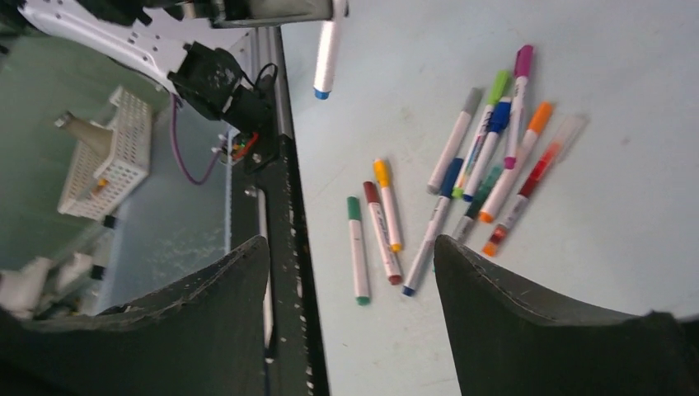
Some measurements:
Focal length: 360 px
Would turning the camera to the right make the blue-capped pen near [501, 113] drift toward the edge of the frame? no
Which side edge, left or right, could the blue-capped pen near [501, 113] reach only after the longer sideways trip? left
